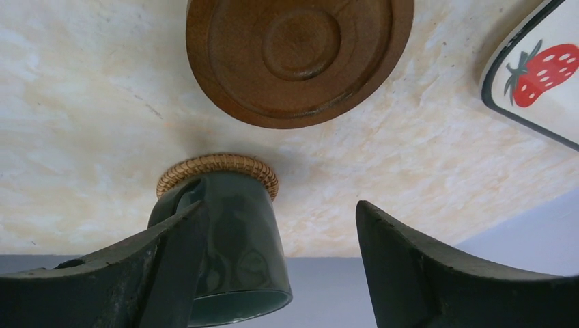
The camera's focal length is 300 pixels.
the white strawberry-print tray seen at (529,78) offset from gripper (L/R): 17.1 centimeters right.
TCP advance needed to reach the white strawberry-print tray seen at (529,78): 9.6 centimeters.
